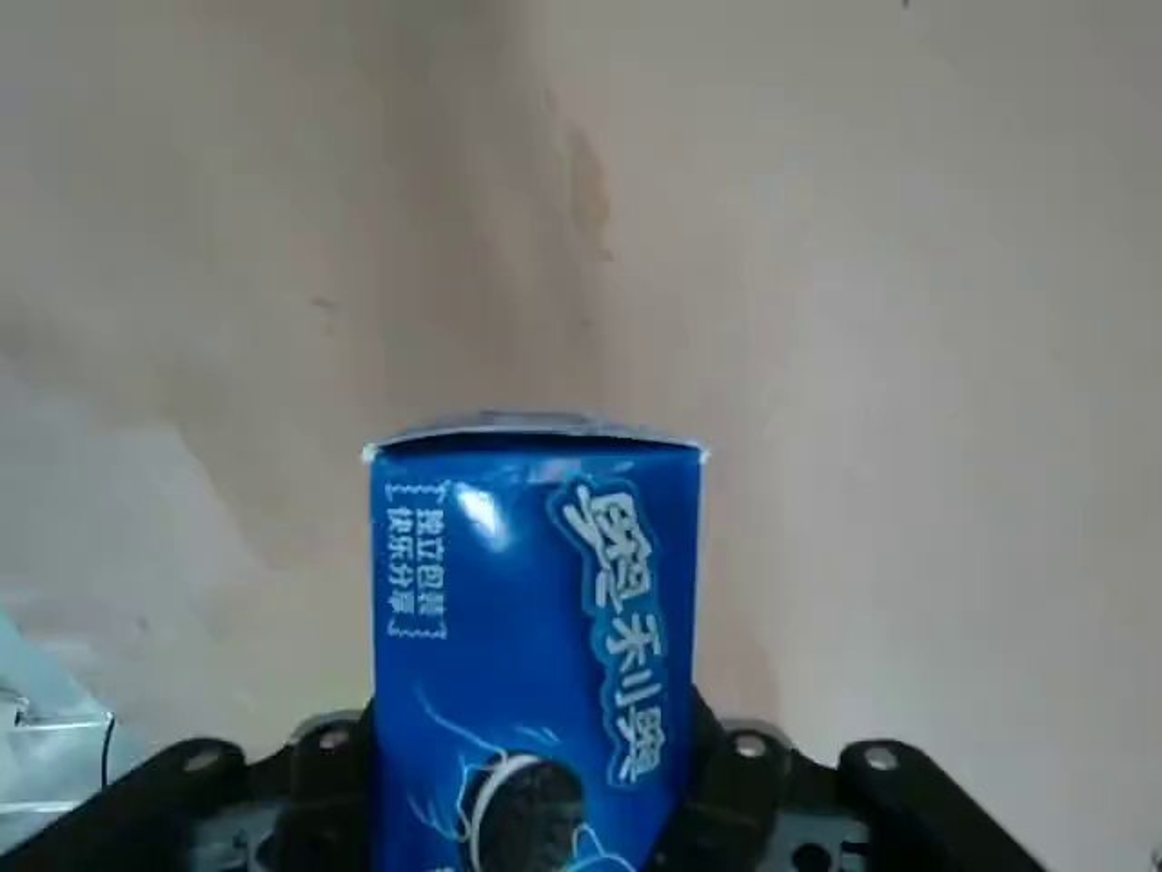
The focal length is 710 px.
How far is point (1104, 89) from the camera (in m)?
0.372
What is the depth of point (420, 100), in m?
0.414
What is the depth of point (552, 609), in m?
0.097
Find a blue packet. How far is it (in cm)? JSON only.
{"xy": [534, 536], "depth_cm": 9.5}
